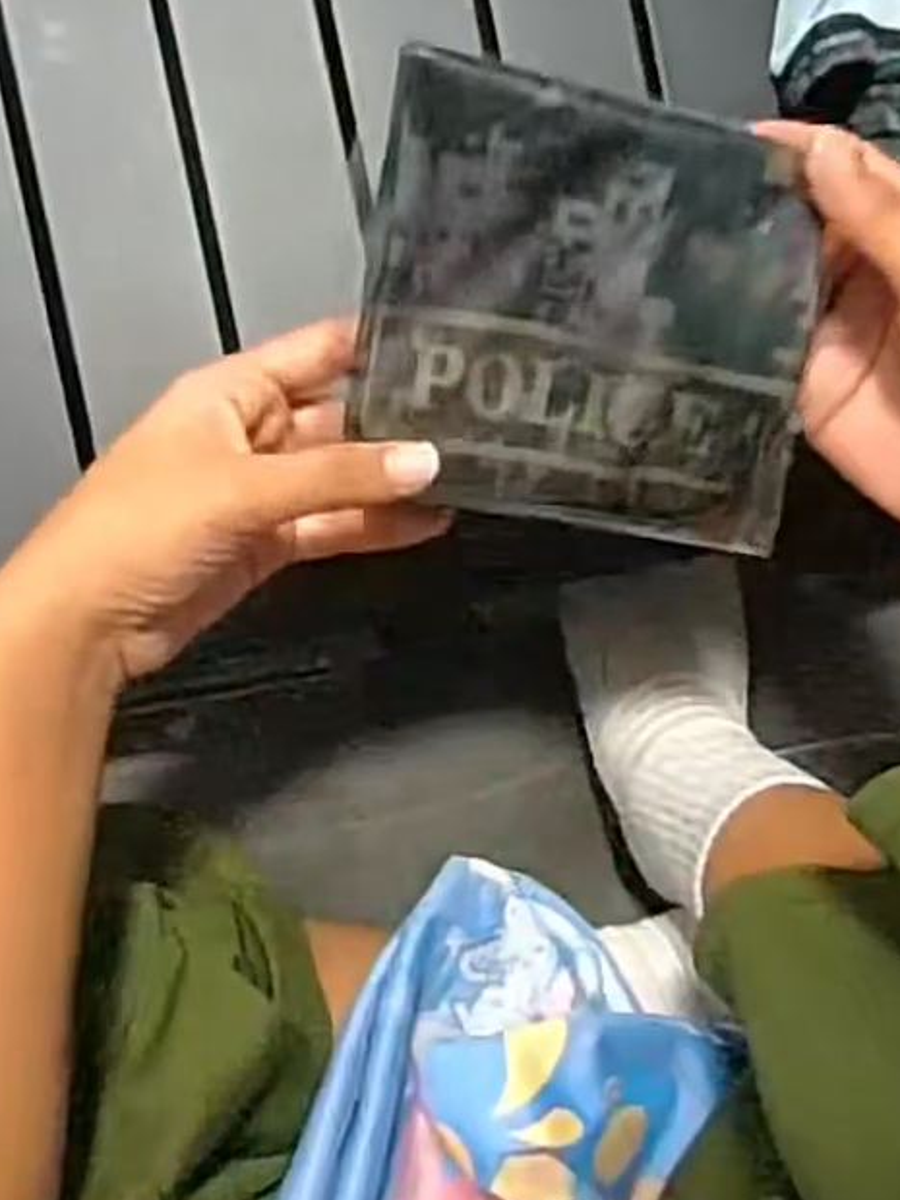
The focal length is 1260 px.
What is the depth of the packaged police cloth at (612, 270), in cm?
34.8
